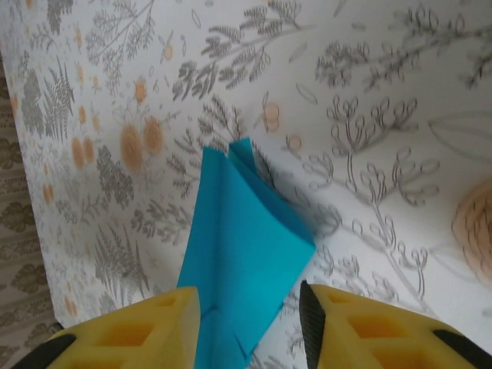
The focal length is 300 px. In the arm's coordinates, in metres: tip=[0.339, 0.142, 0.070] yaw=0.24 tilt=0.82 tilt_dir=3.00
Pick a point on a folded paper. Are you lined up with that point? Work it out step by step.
Folded paper: at (238, 231)
Spot straight below the gripper: (342, 247)
Offset right in the image ≈ -0.057 m
Offset up in the image ≈ -0.002 m
Image right, in the arm's axes = (cos(yaw), sin(yaw)) = (cos(0.24), sin(0.24)) = (0.971, 0.238)
Image up, in the arm's axes = (-sin(yaw), cos(yaw)) = (-0.238, 0.971)
Move = offset right × image right + offset up × image up = -0.057 × (0.971, 0.238) + (-0.002) × (-0.238, 0.971) = (-0.055, -0.016) m
Target = tip + move = (0.339, 0.142) + (-0.055, -0.016) = (0.284, 0.126) m
Distance to move = √((-0.055)² + (-0.016)²) = 0.057 m
Lined up (within 0.02 m)? 0.057 ≥ 0.02, so no
